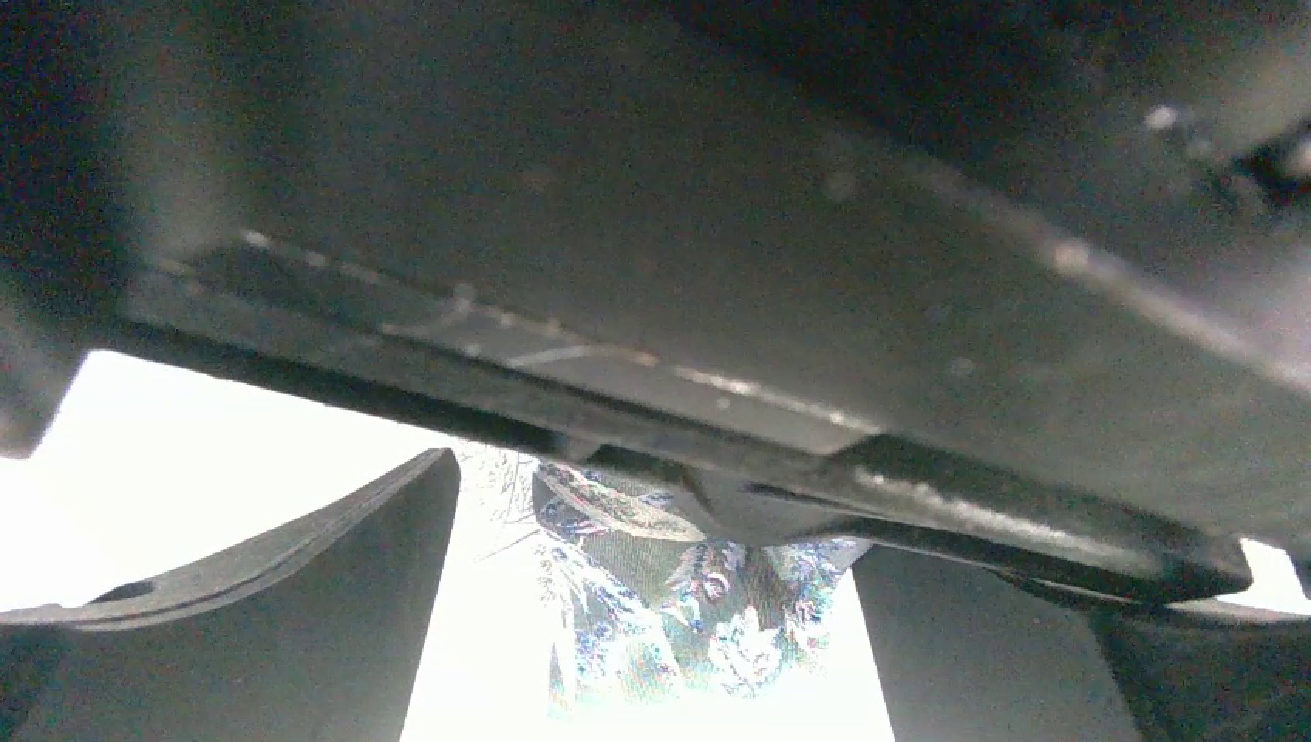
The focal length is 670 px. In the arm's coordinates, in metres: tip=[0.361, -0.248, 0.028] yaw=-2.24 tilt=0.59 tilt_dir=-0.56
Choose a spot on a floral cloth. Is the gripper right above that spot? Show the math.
Floral cloth: at (690, 611)
Going straight down, the gripper lands at: (649, 461)
Offset right in the picture ≈ 0.010 m
Offset up in the picture ≈ -0.020 m
Picture right, in the arm's axes = (cos(yaw), sin(yaw)) = (cos(-2.24), sin(-2.24)) = (-0.620, -0.784)
Picture up, in the arm's axes = (-sin(yaw), cos(yaw)) = (0.784, -0.620)
Move = offset right · picture right + offset up · picture up = 0.010 · (-0.620, -0.784) + (-0.020) · (0.784, -0.620) = (-0.022, 0.005) m
Target = tip + move = (0.361, -0.248) + (-0.022, 0.005) = (0.339, -0.243) m
Length of the move = √((-0.022)² + 0.005²) = 0.023 m
Lined up (within 0.02 m)? 0.023 ≥ 0.02, so no
